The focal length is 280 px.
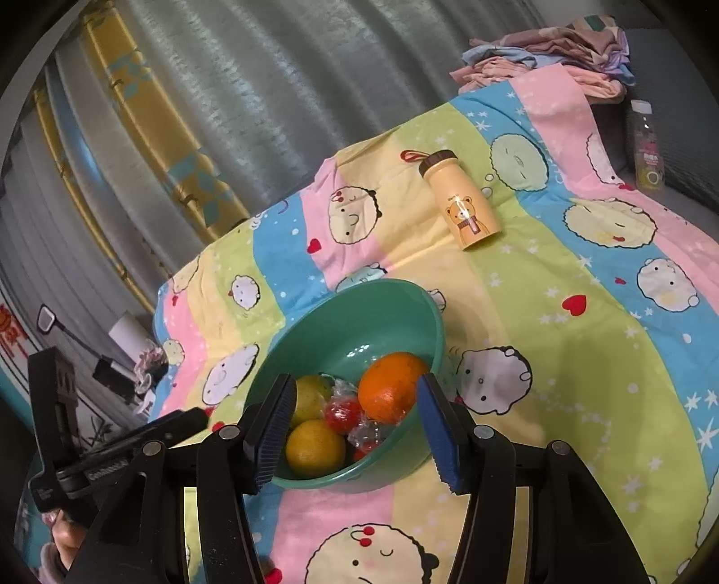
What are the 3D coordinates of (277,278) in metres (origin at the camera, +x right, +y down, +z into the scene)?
(-0.153, -0.055, 0.519)

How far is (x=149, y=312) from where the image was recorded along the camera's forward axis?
1.098 metres

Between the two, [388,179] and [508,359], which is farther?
[388,179]

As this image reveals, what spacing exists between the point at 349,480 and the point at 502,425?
116mm

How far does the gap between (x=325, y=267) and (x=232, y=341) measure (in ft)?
0.958

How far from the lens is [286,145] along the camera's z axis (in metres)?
0.778

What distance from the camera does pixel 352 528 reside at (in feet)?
0.555

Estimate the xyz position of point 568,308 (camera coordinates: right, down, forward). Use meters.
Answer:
(0.200, 0.001, 0.206)

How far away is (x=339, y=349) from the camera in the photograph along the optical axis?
1.058 ft

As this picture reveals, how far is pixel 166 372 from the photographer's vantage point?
0.739 metres

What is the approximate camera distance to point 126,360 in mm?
1212

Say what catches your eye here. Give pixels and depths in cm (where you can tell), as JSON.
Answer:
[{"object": "clear drink bottle", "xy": [647, 146]}, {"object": "yellow fruit", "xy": [315, 448], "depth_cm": 20.8}, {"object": "yellow bear-print bottle", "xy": [463, 202], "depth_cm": 32.8}, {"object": "yellow-green pear", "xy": [310, 395], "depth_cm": 26.2}]

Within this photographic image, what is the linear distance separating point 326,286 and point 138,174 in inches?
39.76

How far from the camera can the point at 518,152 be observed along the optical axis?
0.347 m

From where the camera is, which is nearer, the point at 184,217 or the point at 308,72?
the point at 308,72

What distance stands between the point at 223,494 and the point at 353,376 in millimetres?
258

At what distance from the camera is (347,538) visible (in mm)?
163
